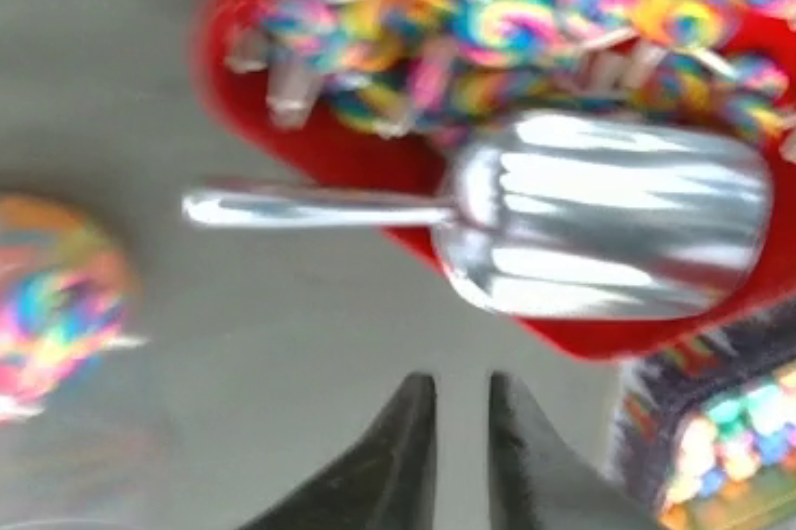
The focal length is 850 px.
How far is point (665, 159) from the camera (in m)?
0.251
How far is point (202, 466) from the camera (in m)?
0.345
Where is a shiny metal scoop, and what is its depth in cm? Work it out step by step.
Pixel: (567, 217)
Endpoints: (468, 298), (484, 135)
Size in pixels = √((484 - 468)² + (298 - 135)²) = 164 px
Real size ≈ 4.7 cm
Depth = focal length × real size / size in pixels = 850 × 4.7 / 164 = 24.4 cm
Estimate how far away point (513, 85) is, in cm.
24.7
